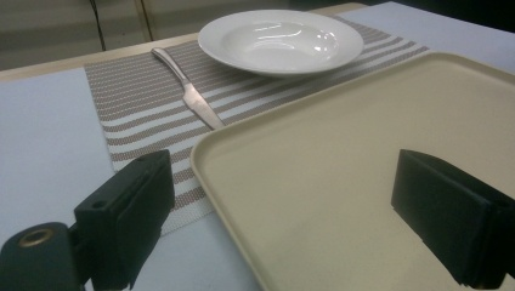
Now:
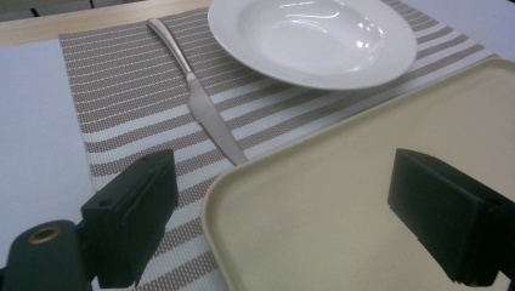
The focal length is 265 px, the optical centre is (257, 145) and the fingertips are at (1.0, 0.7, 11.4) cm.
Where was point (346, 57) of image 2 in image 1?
[310, 59]
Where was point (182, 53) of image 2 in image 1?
[179, 68]
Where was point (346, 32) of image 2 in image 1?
[309, 43]
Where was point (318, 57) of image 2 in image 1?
[287, 62]
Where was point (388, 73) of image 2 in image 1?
[342, 60]
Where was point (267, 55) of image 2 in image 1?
[247, 61]
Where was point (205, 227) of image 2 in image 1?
[195, 169]
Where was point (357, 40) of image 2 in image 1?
[317, 47]
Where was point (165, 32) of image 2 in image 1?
[166, 55]
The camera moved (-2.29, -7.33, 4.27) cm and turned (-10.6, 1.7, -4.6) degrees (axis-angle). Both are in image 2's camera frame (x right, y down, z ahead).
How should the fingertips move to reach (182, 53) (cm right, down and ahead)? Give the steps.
In image 1: (179, 68)
Lens distortion: small
Corrected for the turn = (179, 68) rotated by (10.6, -1.7, 4.6) degrees = (173, 3)
Shift in y = 3 - 53 = -50 px
Pixels from centre = 3 - 145 = -142 px
Depth = (focal length * move down - pixels from centre * move ahead) / shift = (265 * (-7.33) - (-142) * 4.27) / (-50) = (-1942.45 - (-606.34)) / (-50) = -1336.11 / (-50) = 26.7 cm
Right of the camera = (x - centre x) * depth / focal length = (182 - 257) * 26.7 / 265 = -7.6 cm
Down from the camera = (y - centre y) * depth / focal length = (53 - 145) * 26.7 / 265 = -9.3 cm
Offset = (right, down, depth) - fingertips = (-7.6, -9.3, 26.7) - (1.0, 0.7, 11.4) = (-8.6, -10.0, 15.3) cm
Would the fingertips close on that exact spot? no
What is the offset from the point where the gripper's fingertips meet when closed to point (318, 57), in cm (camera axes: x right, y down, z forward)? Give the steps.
In image 1: (287, 62)
Lens distortion: small
Corrected for the turn = (287, 62) rotated by (10.6, -1.7, 4.6) degrees = (290, 7)
Shift in y = 7 - 57 = -50 px
Pixels from centre = 7 - 145 = -138 px
Depth = (focal length * move down - pixels from centre * move ahead) / shift = (265 * (-7.33) - (-138) * 4.27) / (-50) = (-1942.45 - (-589.26)) / (-50) = -1353.19 / (-50) = 27.1 cm
Right of the camera ≈ 6.3 cm
Down from the camera ≈ -9.1 cm
Offset = (right, down, depth) - fingertips = (6.3, -9.1, 27.1) - (1.0, 0.7, 11.4) = (5.3, -9.8, 15.7) cm
Would the fingertips close on that exact spot? no
